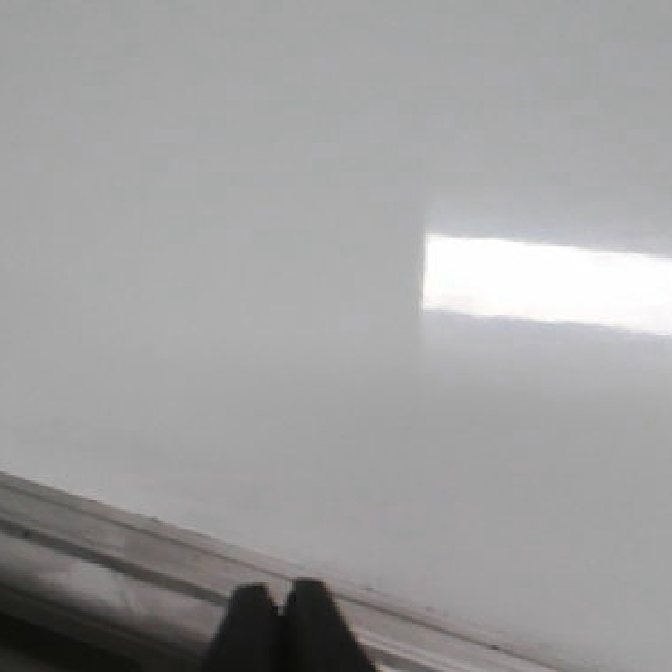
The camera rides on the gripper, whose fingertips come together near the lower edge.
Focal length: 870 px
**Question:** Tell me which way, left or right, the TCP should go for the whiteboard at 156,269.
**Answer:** Left

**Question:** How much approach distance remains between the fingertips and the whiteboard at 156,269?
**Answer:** 9.0 centimeters

